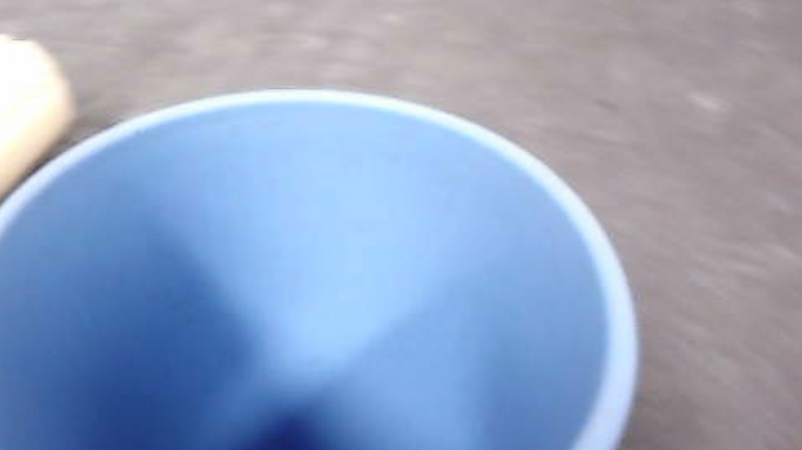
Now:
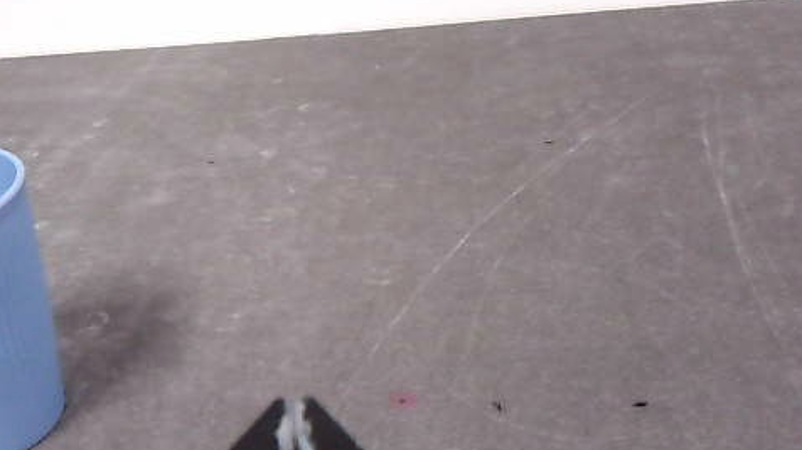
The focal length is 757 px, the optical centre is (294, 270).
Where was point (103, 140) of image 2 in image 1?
[417, 30]
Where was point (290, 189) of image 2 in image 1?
[774, 197]
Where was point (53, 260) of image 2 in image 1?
hidden
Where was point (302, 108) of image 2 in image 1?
[749, 11]
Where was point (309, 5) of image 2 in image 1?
out of view
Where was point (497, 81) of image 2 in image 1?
out of view
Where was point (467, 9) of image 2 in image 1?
out of view
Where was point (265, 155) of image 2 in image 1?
[705, 107]
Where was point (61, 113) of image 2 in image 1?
out of view
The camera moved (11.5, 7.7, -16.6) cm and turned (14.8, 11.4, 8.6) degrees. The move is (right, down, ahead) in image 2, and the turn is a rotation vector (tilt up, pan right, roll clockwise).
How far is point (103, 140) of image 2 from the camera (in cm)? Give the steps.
In image 1: (417, 30)
Lens distortion: small
Corrected for the turn = (417, 30) rotated by (-14.8, -11.4, -8.6) degrees = (242, 230)
Parallax in x = 242 − 103 = 139 px
Pixels from centre = 242 − 294 = -52 px
Depth = (focal length × move right − pixels from centre × move ahead) ÷ parallax = (757 × 11.5 − (-52) × (-16.6)) ÷ 139 = (8705.5 − 863.2) ÷ 139 = 7842.3 ÷ 139 = 56.4 cm
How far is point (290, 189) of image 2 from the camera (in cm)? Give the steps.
In image 1: (774, 197)
Lens distortion: small
Corrected for the turn = (774, 197) rotated by (-14.8, -11.4, -8.6) degrees = (583, 337)
Parallax in x = 583 − 290 = 293 px
Pixels from centre = 583 − 294 = 289 px
Depth = (focal length × move right − pixels from centre × move ahead) ÷ parallax = (757 × 11.5 − 289 × (-16.6)) ÷ 293 = (8705.5 − (-4797.4)) ÷ 293 = 13502.9 ÷ 293 = 46.1 cm
